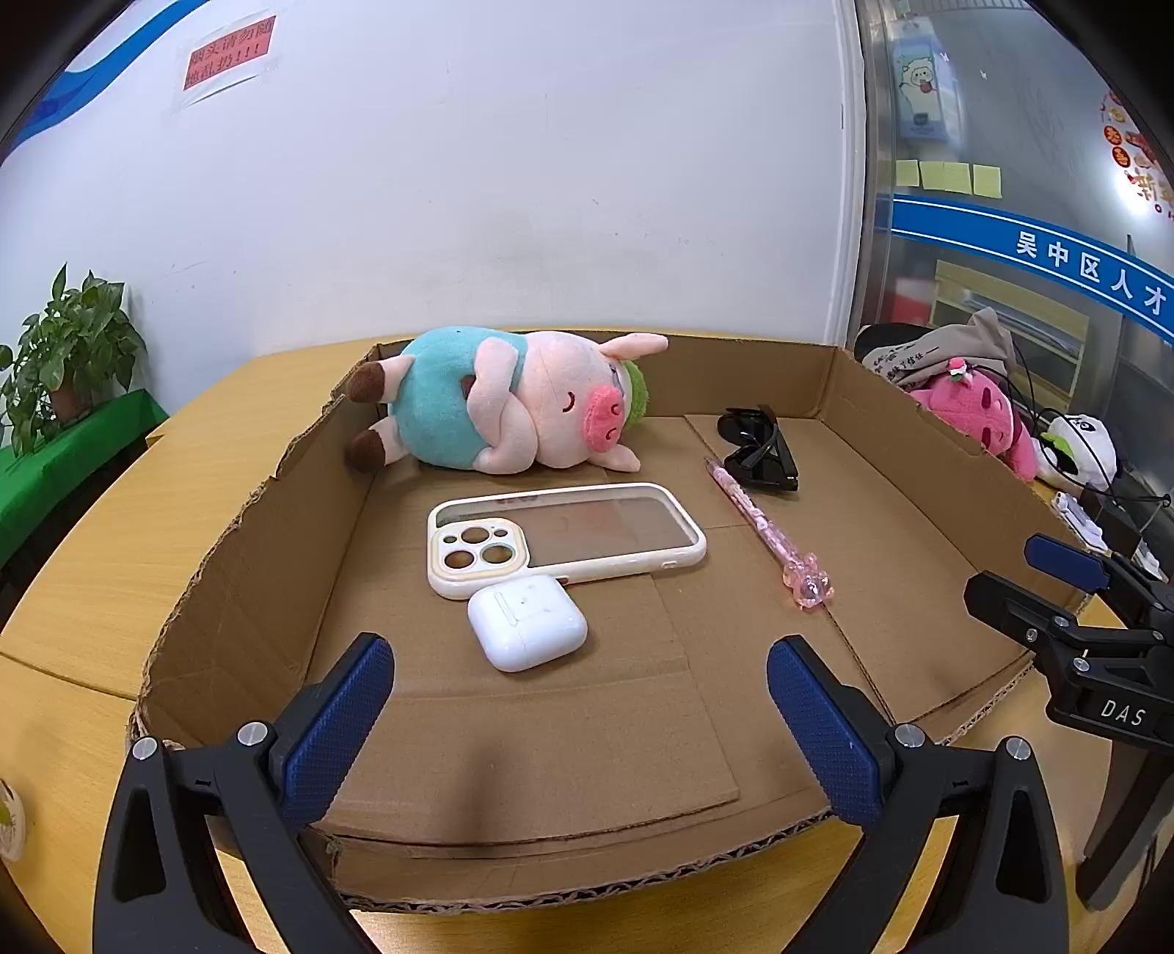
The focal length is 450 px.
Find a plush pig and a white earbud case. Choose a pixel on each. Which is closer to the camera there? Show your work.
Plush pig: at (508, 409), depth ≈ 26.8 cm
White earbud case: at (527, 620), depth ≈ 17.3 cm
Comparison: 17.3 < 26.8
Answer: white earbud case
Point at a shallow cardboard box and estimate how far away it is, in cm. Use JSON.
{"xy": [221, 587], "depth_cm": 11.9}
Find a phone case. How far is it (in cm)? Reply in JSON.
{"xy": [563, 535], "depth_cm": 25.4}
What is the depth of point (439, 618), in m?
0.199
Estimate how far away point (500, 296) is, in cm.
78.3
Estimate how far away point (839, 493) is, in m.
0.315
